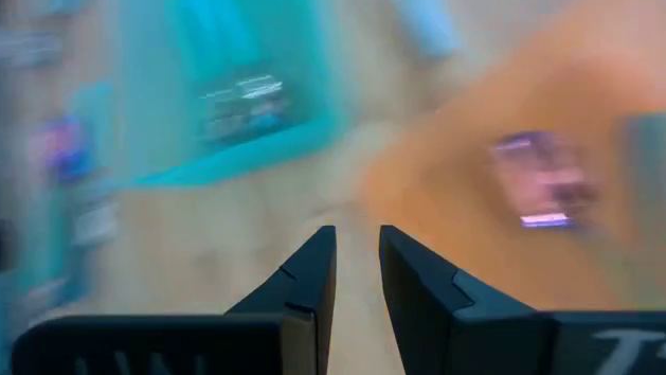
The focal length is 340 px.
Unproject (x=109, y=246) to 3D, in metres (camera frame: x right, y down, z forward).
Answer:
(-0.231, 0.061, 0.353)

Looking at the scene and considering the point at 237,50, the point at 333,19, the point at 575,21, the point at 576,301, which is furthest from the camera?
the point at 237,50

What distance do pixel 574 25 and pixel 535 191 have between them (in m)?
0.112

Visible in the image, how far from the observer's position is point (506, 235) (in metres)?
0.220

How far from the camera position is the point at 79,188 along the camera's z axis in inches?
15.13

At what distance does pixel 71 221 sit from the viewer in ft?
1.249

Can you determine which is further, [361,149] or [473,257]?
[361,149]

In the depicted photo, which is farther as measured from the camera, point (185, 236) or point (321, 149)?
point (185, 236)

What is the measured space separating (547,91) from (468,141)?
0.058 meters

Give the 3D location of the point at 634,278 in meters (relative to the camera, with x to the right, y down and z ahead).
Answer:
(0.169, 0.051, 0.192)

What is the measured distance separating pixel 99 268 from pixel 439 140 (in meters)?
0.357

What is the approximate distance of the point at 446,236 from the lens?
23.4cm

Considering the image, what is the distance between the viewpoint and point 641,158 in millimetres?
199

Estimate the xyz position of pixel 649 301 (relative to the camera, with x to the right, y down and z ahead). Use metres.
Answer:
(0.173, 0.062, 0.187)

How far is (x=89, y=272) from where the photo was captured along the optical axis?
358 millimetres

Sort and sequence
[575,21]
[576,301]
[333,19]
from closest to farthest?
[576,301] < [575,21] < [333,19]

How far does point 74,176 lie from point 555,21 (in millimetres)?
485

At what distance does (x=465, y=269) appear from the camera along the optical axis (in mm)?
227

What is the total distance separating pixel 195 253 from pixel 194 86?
6.49 inches

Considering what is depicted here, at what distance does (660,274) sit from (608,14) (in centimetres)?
16.1

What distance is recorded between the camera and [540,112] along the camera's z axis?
224 millimetres

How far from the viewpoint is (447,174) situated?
0.240m

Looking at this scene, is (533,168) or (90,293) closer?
(533,168)
